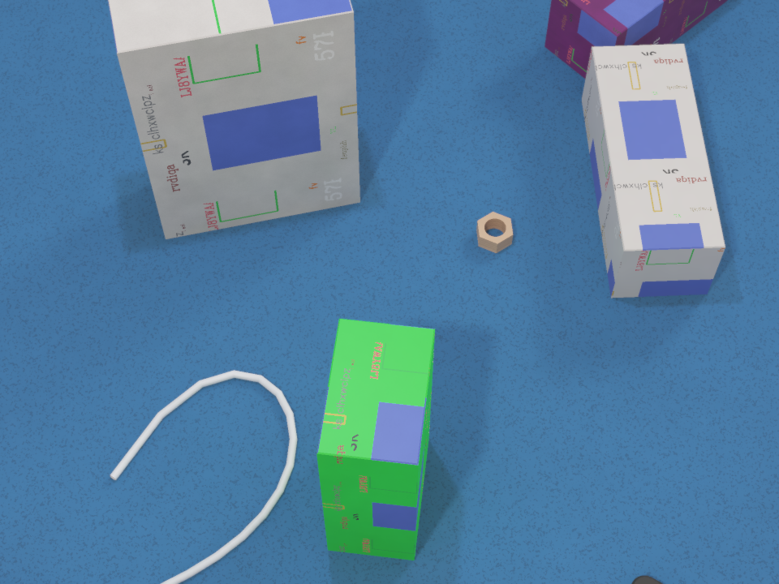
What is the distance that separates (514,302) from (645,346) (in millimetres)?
102

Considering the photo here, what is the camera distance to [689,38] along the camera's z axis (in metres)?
1.144

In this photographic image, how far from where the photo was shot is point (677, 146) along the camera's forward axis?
1003 mm

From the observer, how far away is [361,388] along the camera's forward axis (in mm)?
795

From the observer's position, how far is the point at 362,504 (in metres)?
0.833

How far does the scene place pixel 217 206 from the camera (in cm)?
101.8

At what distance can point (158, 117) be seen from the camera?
91.6 centimetres

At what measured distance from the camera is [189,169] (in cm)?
97.3

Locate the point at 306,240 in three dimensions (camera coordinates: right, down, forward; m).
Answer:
(-0.064, -0.040, 1.040)

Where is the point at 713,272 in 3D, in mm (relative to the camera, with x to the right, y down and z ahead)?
(237, -15, 986)

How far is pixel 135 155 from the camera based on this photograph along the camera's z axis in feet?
3.549

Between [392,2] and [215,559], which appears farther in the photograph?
[392,2]

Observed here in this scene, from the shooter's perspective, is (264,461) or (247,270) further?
(247,270)

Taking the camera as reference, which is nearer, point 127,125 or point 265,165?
point 265,165

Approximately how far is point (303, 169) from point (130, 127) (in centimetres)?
17.9

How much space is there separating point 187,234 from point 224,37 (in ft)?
0.712

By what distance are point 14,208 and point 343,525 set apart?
389 mm
